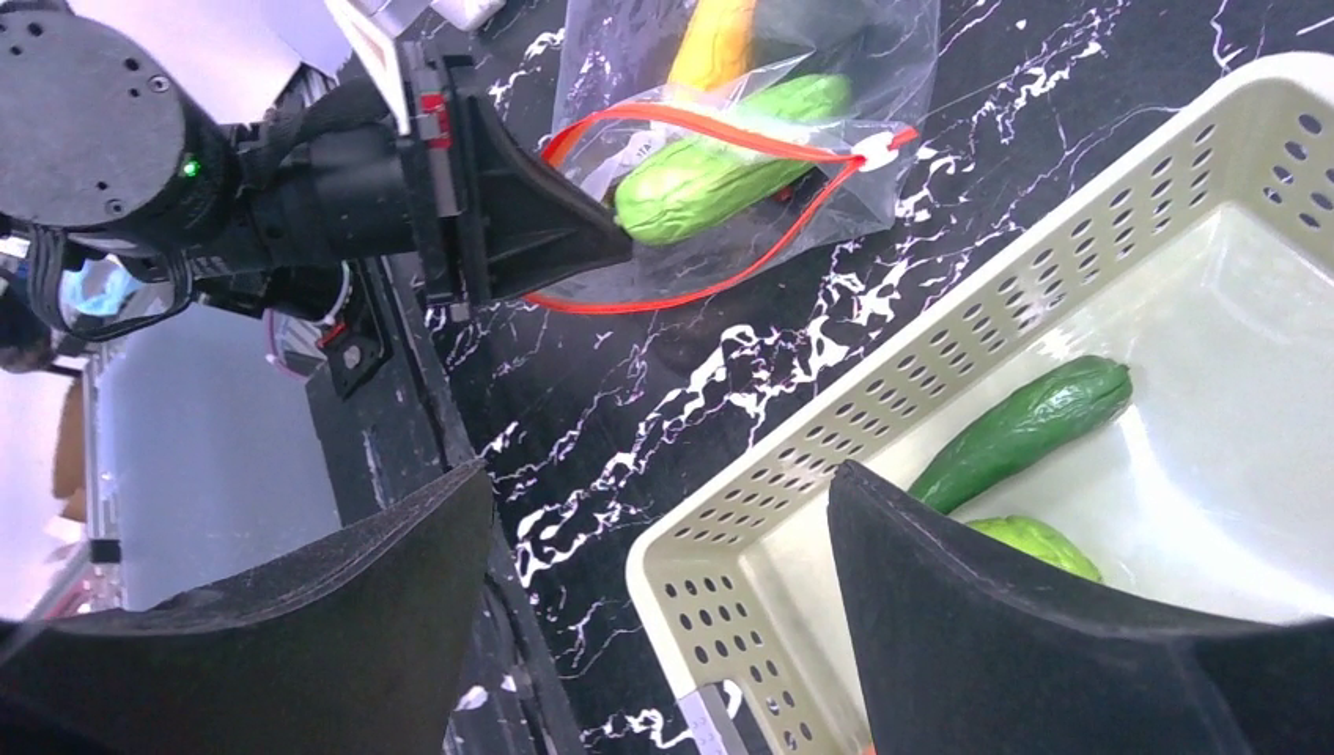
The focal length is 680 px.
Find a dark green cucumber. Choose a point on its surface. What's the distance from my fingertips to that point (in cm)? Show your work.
Where the fingertips would meet: pixel (659, 472), depth ≈ 14.9 cm
Dark green cucumber: pixel (1076, 397), depth ≈ 26.0 cm
Forward = object depth - fingertip depth = 26.0 - 14.9 = 11.1 cm
Right of the fingertips ≈ 15.9 cm
Down from the fingertips ≈ -1.4 cm
Straight-line distance = sqrt(forward^2 + right^2 + down^2) = sqrt(11.1^2 + 15.9^2 + (-1.4)^2) = 19.4 cm
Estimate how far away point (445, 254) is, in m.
0.283
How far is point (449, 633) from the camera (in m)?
0.117
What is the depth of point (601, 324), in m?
0.442
